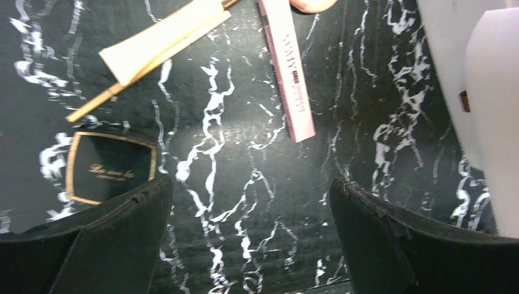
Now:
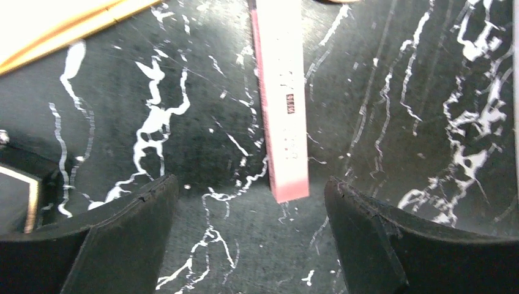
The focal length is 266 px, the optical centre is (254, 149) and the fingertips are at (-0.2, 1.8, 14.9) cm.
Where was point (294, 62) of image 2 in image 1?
[294, 52]
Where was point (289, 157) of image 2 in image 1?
[300, 110]
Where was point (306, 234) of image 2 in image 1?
[317, 166]
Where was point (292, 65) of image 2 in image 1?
[293, 53]
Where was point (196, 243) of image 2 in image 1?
[246, 182]
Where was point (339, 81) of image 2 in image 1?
[321, 60]
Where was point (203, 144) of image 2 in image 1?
[244, 112]
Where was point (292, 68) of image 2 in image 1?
[294, 55]
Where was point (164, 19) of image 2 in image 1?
[215, 39]
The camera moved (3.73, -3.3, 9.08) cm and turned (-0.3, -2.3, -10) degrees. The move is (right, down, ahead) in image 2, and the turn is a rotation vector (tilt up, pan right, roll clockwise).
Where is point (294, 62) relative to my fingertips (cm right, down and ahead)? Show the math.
Match in image 1: (294, 52)
Lens distortion: small
Corrected for the turn = (294, 52) rotated by (0.3, 2.3, 10) degrees = (322, 59)
Shift in x = 322 - 294 = 28 px
Pixels from centre = 322 - 254 = 68 px
Depth = (focal length * move right - pixels from centre * move ahead) / shift = (266 * 3.73 - 68 * 9.08) / 28 = (992.18 - 617.44) / 28 = 374.74 / 28 = 13.4 cm
Right of the camera = (x - centre x) * depth / focal length = (294 - 254) * 13.4 / 266 = 2.0 cm
Down from the camera = (y - centre y) * depth / focal length = (62 - 149) * 13.4 / 266 = -4.4 cm
Offset = (right, down, depth) - fingertips = (2.0, -4.4, 13.4) - (-0.2, 1.8, 14.9) = (2.2, -6.2, -1.5) cm
If I closed now, would that point be between the fingertips? no
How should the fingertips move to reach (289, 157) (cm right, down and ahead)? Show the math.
Match in image 1: (300, 110)
Lens distortion: small
Corrected for the turn = (300, 110) rotated by (0.3, 2.3, 10) degrees = (317, 118)
Shift in y = 118 - 157 = -39 px
Pixels from centre = 118 - 149 = -31 px
Depth = (focal length * move down - pixels from centre * move ahead) / shift = (266 * (-3.3) - (-31) * 9.08) / (-39) = (-877.8 - (-281.48)) / (-39) = -596.32 / (-39) = 15.3 cm
Right of the camera = (x - centre x) * depth / focal length = (289 - 254) * 15.3 / 266 = 2.0 cm
Down from the camera = (y - centre y) * depth / focal length = (157 - 149) * 15.3 / 266 = 0.5 cm
Offset = (right, down, depth) - fingertips = (2.0, 0.5, 15.3) - (-0.2, 1.8, 14.9) = (2.2, -1.3, 0.4) cm
If I closed now, would that point be between the fingertips? maybe
